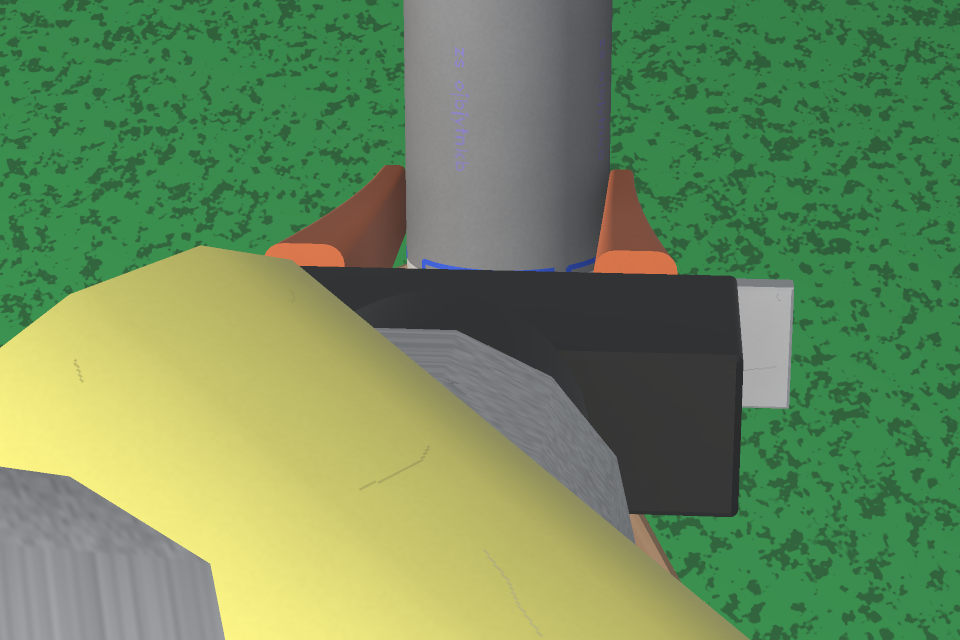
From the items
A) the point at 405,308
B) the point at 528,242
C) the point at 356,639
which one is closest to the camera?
the point at 356,639

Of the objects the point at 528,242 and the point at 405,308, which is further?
the point at 528,242

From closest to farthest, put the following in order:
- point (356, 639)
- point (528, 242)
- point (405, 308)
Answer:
point (356, 639) < point (405, 308) < point (528, 242)

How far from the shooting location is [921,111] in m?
1.76

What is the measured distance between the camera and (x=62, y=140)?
1.77 meters

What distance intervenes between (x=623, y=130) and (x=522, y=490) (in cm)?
152.7

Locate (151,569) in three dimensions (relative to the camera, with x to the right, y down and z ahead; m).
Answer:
(-0.032, 0.025, 0.220)

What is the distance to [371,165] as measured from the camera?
5.725ft

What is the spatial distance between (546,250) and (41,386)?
26.0 centimetres

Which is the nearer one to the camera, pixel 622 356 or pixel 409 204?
pixel 622 356

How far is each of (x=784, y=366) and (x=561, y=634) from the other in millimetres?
191

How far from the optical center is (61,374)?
23.8cm

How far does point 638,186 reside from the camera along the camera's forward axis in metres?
1.73

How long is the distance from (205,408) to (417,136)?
262mm

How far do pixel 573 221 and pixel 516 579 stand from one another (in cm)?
26.8

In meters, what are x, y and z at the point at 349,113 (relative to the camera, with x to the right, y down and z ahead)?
(-0.104, -0.165, 1.776)

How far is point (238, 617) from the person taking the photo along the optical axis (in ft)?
0.72

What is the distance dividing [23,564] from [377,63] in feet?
5.28

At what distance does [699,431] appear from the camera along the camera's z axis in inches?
14.26

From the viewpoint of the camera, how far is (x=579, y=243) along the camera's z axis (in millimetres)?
493

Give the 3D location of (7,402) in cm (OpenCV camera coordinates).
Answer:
(-5.0, 0.9, 23.6)

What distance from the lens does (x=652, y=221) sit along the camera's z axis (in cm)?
170.6
